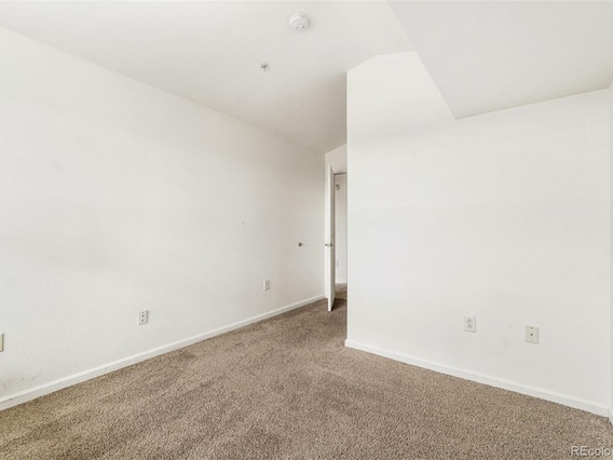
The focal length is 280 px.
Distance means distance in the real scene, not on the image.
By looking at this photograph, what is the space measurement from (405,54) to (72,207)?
269 centimetres

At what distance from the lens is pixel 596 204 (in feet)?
5.45

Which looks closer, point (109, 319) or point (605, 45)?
point (605, 45)

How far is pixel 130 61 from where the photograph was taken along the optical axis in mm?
1984

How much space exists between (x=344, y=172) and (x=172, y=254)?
3021 mm

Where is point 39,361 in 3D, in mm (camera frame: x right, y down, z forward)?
(-1680, 823, 1713)

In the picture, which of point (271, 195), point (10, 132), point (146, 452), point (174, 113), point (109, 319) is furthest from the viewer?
point (271, 195)

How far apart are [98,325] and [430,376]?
239cm

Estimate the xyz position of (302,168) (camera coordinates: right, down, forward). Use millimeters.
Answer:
(-60, -851, 3946)

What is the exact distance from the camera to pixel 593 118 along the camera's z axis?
167cm

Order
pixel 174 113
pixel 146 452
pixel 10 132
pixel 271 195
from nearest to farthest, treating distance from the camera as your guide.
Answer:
1. pixel 146 452
2. pixel 10 132
3. pixel 174 113
4. pixel 271 195

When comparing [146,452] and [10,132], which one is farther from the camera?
[10,132]

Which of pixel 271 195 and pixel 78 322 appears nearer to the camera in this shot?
pixel 78 322

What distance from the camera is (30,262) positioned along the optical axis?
1.69m

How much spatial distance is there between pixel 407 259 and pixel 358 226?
0.49 metres

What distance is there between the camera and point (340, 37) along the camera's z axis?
6.56 feet

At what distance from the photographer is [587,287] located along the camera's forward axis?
169cm

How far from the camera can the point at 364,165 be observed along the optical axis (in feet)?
8.05

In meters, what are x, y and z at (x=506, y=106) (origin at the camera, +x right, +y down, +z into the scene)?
(1.28, -0.79, 1.87)

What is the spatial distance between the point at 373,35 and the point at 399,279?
1.80 meters

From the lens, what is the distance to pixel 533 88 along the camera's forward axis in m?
1.65

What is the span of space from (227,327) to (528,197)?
107 inches

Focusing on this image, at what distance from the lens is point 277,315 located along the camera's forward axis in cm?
341
